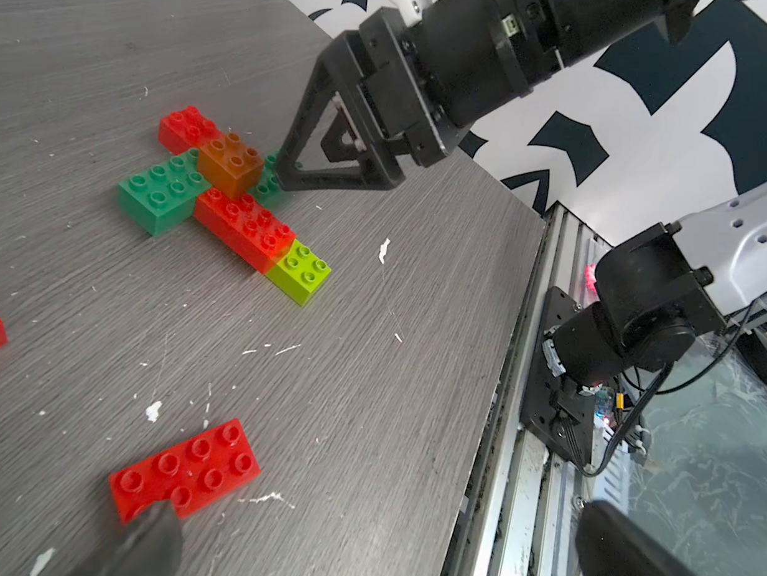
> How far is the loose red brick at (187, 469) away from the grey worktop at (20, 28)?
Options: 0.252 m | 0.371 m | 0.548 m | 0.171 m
0.371 m
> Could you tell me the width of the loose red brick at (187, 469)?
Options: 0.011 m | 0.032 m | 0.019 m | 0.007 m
0.032 m
